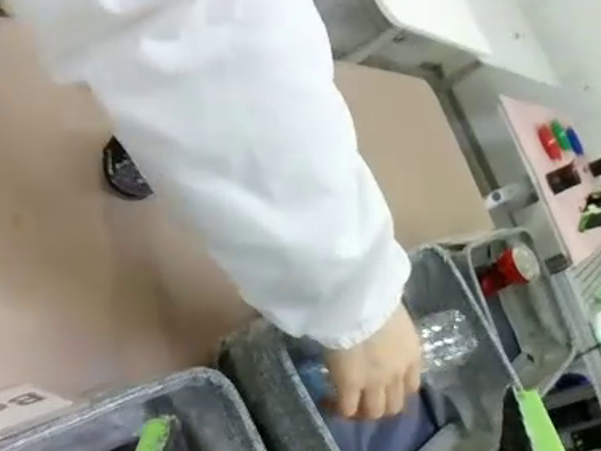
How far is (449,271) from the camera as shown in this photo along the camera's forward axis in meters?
0.602

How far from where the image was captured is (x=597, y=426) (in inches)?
64.87

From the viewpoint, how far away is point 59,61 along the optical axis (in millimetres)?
250

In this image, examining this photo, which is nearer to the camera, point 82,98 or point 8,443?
point 8,443

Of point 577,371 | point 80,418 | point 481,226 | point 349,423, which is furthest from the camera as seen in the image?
point 577,371

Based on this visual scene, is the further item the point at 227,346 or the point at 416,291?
the point at 416,291

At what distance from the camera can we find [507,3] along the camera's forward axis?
8.225 feet

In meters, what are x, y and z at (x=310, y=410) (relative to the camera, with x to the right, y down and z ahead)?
(0.007, 0.126, 0.383)

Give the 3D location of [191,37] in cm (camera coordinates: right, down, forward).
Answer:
(-4.7, -8.1, 23.9)

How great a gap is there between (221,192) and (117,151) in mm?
192

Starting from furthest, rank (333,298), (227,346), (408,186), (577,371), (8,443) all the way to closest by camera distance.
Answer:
1. (577,371)
2. (408,186)
3. (227,346)
4. (333,298)
5. (8,443)

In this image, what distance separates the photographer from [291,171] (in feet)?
0.945

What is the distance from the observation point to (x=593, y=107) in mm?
2879

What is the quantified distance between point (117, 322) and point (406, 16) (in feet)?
3.084

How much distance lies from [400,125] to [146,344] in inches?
22.72

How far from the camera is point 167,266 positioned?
46.3 centimetres

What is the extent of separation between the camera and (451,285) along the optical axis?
60.6cm

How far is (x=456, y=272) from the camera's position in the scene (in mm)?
599

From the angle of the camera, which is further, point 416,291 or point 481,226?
point 481,226

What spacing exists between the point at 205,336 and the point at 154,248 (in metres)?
0.083

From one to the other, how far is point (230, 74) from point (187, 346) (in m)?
0.259

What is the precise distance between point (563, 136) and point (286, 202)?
83.66 inches

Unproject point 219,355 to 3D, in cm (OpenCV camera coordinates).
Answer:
(-6.5, 10.4, 45.3)
